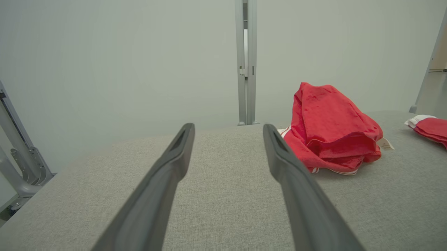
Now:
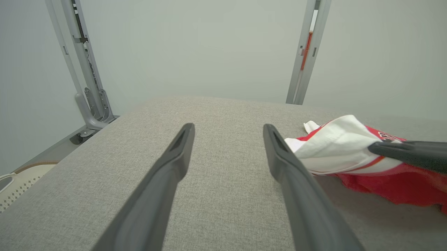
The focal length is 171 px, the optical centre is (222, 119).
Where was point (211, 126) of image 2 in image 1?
hidden
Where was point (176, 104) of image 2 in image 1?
[112, 156]
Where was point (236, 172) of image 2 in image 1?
[178, 238]
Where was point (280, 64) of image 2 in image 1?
[225, 87]
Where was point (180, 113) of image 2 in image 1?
[115, 168]
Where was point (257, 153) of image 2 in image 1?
[202, 204]
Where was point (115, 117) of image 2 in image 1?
[53, 174]
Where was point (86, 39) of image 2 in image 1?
[3, 95]
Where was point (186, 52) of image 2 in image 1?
[125, 90]
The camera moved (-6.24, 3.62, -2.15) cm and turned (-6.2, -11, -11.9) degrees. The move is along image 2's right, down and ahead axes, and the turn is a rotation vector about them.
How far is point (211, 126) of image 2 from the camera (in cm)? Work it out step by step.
Same point in image 1: hidden, so can't triangulate
Depth ≈ 36.2 cm
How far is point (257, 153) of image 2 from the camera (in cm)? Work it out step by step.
Same point in image 1: (202, 204)
Lens distortion: small
Without the rotation = (202, 204) rotated by (6.2, 11, 11.9) degrees = (221, 179)
Disparity in x = 221 − 257 = -36 px
Pixels from centre = 221 − 222 = -1 px
Depth = (focal length × move right − pixels from centre × move ahead) ÷ disparity = (171 × (-6.24) − (-1) × (-2.15)) ÷ (-36) = (-1067.04 − 2.15) ÷ (-36) = -1069.19 ÷ (-36) = 29.7 cm
